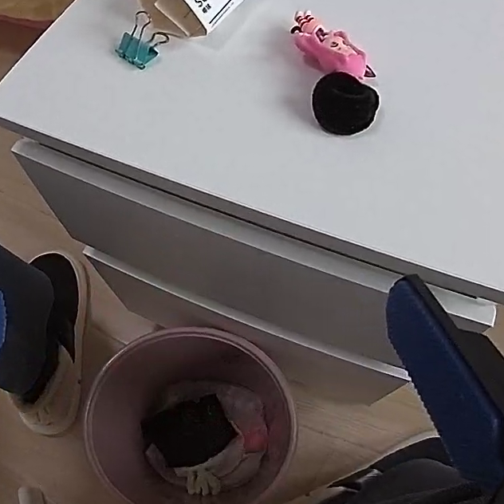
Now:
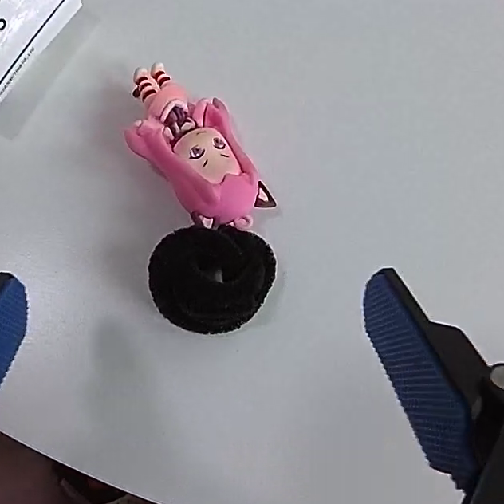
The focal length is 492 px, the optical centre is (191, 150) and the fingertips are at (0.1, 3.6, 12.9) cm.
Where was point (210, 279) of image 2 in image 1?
[345, 96]
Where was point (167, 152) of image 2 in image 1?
[319, 44]
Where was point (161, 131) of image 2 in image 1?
[313, 37]
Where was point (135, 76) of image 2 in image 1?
[295, 16]
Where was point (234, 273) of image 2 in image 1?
[358, 93]
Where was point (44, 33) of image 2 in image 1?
out of view
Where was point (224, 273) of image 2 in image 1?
[353, 93]
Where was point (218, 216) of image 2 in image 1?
[347, 71]
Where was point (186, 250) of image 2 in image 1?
[331, 84]
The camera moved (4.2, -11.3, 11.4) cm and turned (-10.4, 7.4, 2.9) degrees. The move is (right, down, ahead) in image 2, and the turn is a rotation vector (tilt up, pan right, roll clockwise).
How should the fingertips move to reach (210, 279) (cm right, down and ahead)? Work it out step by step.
In image 1: (345, 96)
Lens distortion: small
Without the rotation = (345, 96) rotated by (10.4, -7.4, -2.9) degrees = (277, 0)
Disparity in y = 0 - 279 = -279 px
Pixels from centre = 0 - 150 = -150 px
Depth = (focal length × move down - pixels from centre × move ahead) / disparity = (492 × (-11.3) - (-150) × 11.4) / (-279) = (-5559.6 - (-1710)) / (-279) = -3849.6 / (-279) = 13.8 cm
Right of the camera = (x - centre x) × depth / focal length = (210 - 191) × 13.8 / 492 = 0.5 cm
Down from the camera = (y - centre y) × depth / focal length = (279 - 150) × 13.8 / 492 = 3.6 cm
From the fingertips = (right, down, depth) - fingertips = (0.5, 3.6, 13.8) - (0.1, 3.6, 12.9) = (0.4, 0.0, 0.9) cm
Would closing now pinch that exact spot? maybe
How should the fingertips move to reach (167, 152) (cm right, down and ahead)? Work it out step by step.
In image 1: (319, 44)
Lens distortion: small
Without the rotation = (319, 44) rotated by (10.4, -7.4, -2.9) degrees = (250, -56)
Disparity in y = -56 - 152 = -208 px
Pixels from centre = -56 - 150 = -206 px
Depth = (focal length × move down - pixels from centre × move ahead) / disparity = (492 × (-11.3) - (-206) × 11.4) / (-208) = (-5559.6 - (-2348.4)) / (-208) = -3211.2 / (-208) = 15.4 cm
Right of the camera = (x - centre x) × depth / focal length = (167 - 191) × 15.4 / 492 = -0.8 cm
Down from the camera = (y - centre y) × depth / focal length = (152 - 150) × 15.4 / 492 = 0.1 cm
From the fingertips = (right, down, depth) - fingertips = (-0.8, 0.1, 15.4) - (0.1, 3.6, 12.9) = (-0.9, -3.5, 2.5) cm
Would closing now pinch that exact spot? no
